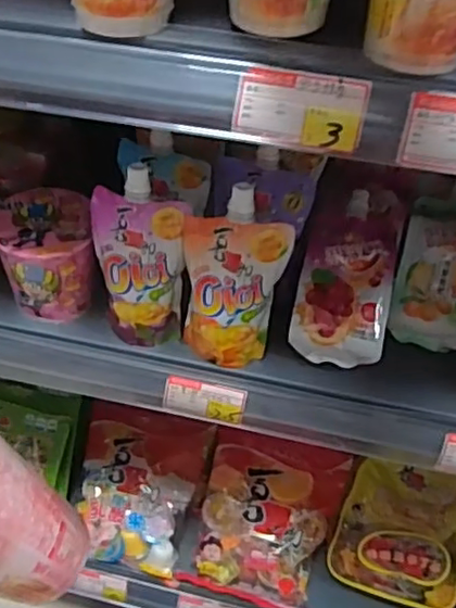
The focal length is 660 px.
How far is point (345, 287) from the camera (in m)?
0.575
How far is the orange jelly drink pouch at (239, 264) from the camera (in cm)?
53.4
